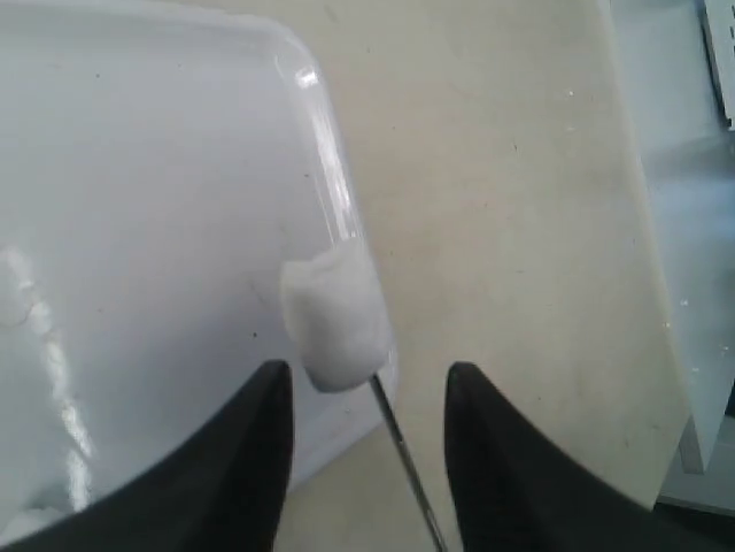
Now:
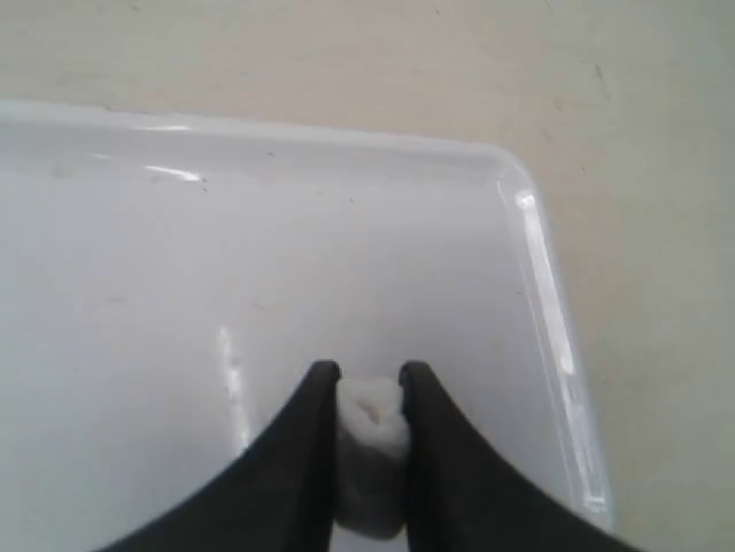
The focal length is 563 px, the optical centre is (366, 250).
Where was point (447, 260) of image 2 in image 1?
[223, 141]
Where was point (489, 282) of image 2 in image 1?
[272, 163]
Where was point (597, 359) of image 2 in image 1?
[384, 233]
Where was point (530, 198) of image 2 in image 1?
[311, 77]
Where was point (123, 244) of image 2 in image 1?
out of view
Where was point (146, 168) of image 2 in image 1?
out of view
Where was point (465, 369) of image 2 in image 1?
[251, 251]
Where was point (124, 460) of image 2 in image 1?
out of view
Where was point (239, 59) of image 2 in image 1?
out of view
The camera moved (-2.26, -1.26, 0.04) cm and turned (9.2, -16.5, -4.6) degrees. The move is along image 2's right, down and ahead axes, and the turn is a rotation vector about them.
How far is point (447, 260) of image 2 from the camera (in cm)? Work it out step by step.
In image 1: (223, 141)
Lens distortion: small
Without the rotation = (223, 141) rotated by (-9.2, 16.5, 4.6) degrees = (394, 231)
Disparity in x = 394 − 447 = -53 px
Pixels from centre = 394 − 366 = 28 px
Depth = (focal length × move right − pixels from centre × move ahead) ÷ disparity = (563 × (-2.26) − 28 × 0.04) ÷ (-53) = (-1272.38 − 1.12) ÷ (-53) = -1273.5 ÷ (-53) = 24.0 cm
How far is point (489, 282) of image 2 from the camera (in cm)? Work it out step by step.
In image 1: (272, 163)
Lens distortion: small
Without the rotation = (272, 163) rotated by (-9.2, 16.5, 4.6) degrees = (439, 254)
Disparity in x = 439 − 489 = -50 px
Pixels from centre = 439 − 366 = 73 px
Depth = (focal length × move right − pixels from centre × move ahead) ÷ disparity = (563 × (-2.26) − 73 × 0.04) ÷ (-50) = (-1272.38 − 2.92) ÷ (-50) = -1275.3 ÷ (-50) = 25.5 cm
